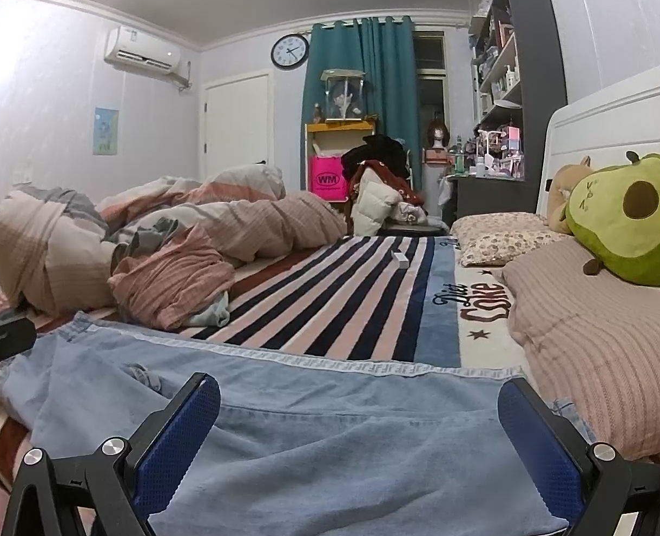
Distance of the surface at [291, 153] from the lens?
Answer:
3269 millimetres
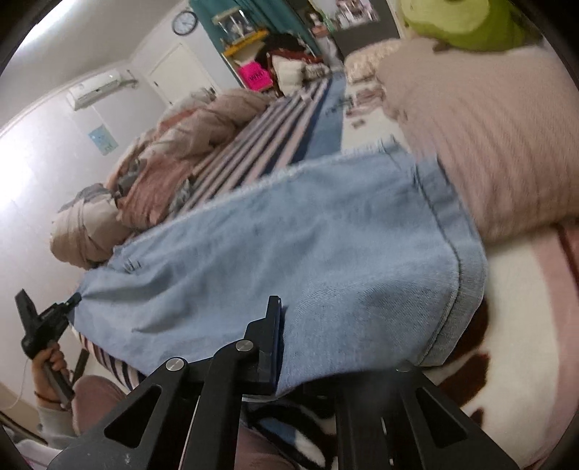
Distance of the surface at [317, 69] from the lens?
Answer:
1422 millimetres
